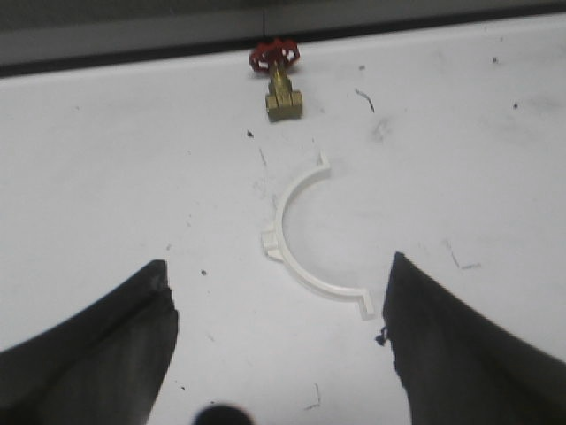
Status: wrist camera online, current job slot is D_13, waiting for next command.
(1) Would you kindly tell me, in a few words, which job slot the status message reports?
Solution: D_13
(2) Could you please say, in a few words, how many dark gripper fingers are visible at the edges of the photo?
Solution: Two fingers
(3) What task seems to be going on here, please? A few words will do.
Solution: Possibly reaching for a part
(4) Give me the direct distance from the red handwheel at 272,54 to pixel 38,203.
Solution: about 0.252 meters
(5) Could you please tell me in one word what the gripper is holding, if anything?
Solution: Nothing
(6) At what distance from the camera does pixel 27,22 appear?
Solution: about 0.405 meters
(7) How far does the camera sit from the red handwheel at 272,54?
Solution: about 0.422 meters
